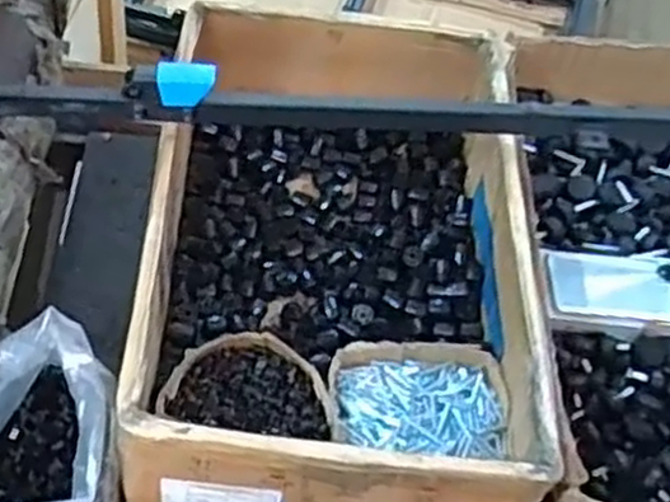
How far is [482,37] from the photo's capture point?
1036 mm

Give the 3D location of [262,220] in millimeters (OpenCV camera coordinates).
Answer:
(-82, -34, 1040)

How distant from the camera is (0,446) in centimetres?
80.7

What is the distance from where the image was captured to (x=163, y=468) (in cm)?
74.3

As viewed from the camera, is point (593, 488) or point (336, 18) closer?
point (593, 488)

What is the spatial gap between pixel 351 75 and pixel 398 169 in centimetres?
12.3

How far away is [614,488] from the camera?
904 millimetres

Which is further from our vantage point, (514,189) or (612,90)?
(612,90)

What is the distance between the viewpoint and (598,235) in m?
1.096

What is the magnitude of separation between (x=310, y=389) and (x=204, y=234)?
241mm

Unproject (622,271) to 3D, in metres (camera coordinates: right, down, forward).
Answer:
(0.284, 0.019, 0.988)

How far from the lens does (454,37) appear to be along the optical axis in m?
1.051

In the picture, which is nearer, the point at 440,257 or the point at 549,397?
the point at 549,397

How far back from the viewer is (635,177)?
44.98 inches

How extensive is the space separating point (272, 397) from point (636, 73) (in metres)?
0.601

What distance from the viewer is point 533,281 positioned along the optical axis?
0.843m

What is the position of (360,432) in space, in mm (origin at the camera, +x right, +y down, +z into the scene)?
(20, 161, 845)

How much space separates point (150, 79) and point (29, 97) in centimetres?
12.2

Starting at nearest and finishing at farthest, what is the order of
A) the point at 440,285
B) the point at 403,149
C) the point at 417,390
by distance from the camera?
1. the point at 417,390
2. the point at 440,285
3. the point at 403,149

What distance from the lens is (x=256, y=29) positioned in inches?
40.21

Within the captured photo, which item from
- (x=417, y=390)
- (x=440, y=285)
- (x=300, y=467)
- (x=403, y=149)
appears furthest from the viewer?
(x=403, y=149)

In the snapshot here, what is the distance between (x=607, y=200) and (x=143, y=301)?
579mm

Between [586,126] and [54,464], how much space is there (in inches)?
23.07
